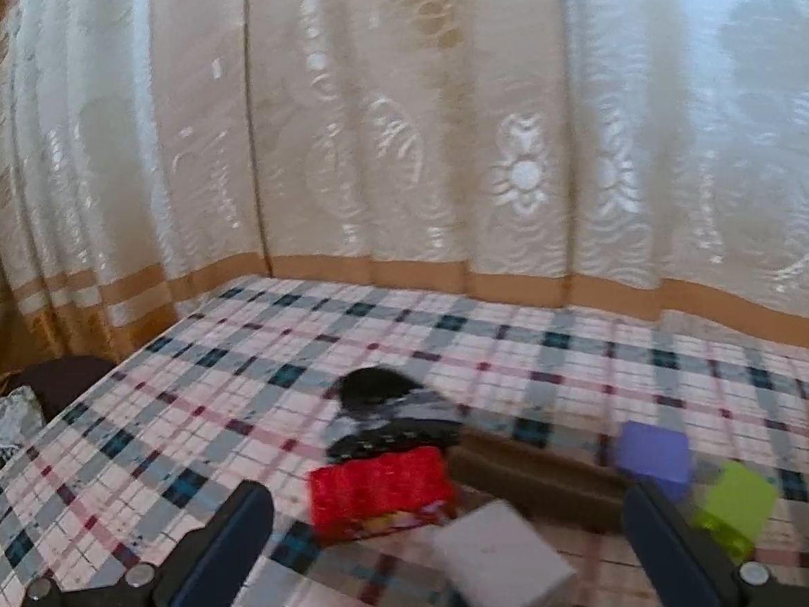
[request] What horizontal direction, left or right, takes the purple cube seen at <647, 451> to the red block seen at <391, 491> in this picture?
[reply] left
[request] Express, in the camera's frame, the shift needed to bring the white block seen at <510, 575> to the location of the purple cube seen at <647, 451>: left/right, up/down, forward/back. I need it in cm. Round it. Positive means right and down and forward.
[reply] [8, -3, 5]
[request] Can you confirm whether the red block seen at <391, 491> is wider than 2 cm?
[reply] yes
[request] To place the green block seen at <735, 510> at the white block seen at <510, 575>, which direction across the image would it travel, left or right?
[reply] left
